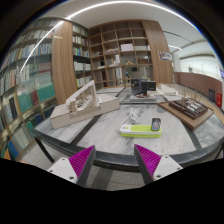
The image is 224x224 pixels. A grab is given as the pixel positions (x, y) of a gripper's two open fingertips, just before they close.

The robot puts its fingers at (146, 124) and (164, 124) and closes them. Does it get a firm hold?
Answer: Yes

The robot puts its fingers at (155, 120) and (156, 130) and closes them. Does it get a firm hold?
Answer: No

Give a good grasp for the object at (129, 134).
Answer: [[147, 124], [163, 124]]

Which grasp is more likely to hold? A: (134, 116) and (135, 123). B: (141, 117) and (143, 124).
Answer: A

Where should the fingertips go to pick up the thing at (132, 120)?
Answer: [[131, 123], [139, 117]]

